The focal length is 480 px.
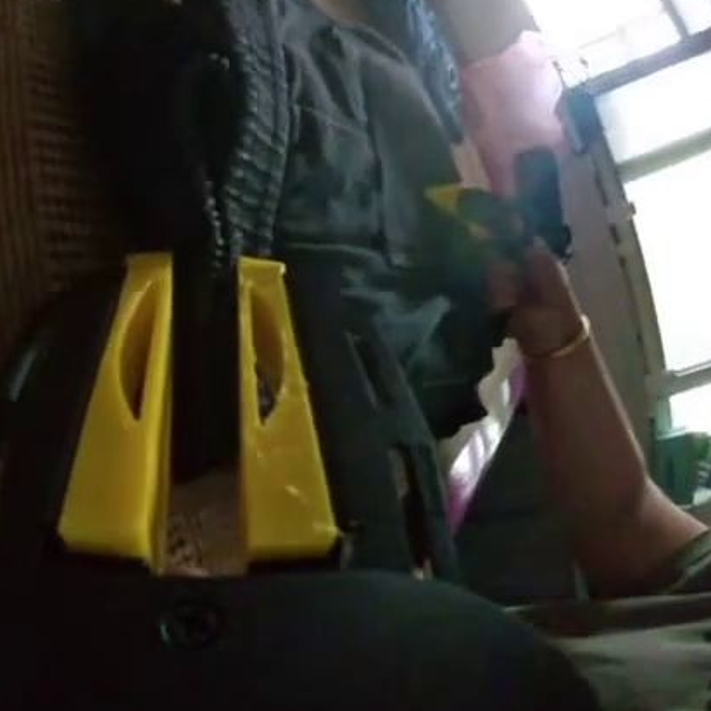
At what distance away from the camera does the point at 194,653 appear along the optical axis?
0.050 metres

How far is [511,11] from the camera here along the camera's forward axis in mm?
1546

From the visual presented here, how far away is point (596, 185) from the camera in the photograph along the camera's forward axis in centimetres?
171.0

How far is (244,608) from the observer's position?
0.055m
